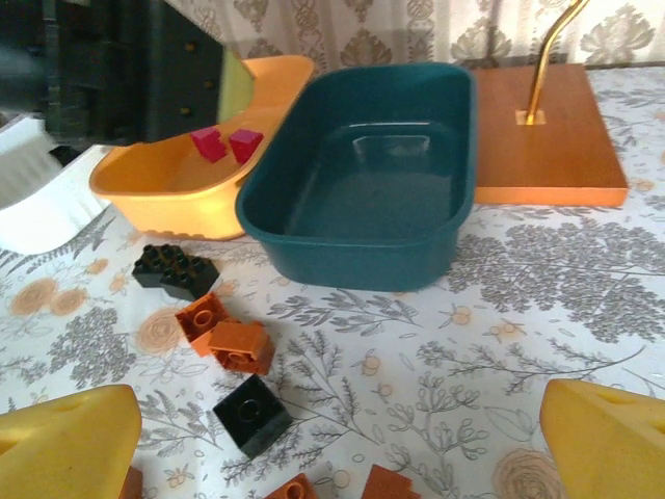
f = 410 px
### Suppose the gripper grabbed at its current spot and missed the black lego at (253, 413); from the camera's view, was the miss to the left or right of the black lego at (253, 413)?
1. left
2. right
2. right

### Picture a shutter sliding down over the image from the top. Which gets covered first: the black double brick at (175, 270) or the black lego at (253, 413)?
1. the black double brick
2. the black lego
1. the black double brick

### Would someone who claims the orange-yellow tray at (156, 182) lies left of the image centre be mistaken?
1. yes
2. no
2. no

